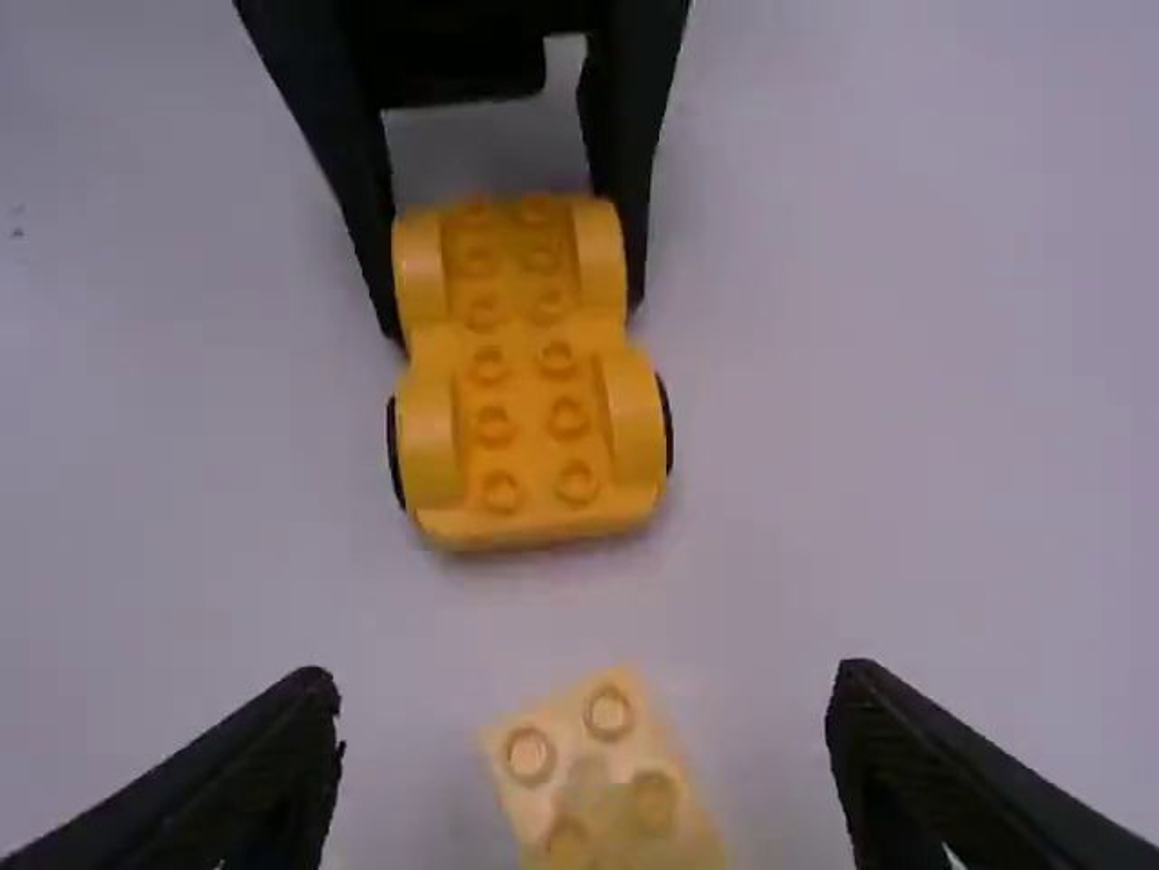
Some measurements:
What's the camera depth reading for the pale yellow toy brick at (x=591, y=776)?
About 5.1 inches.
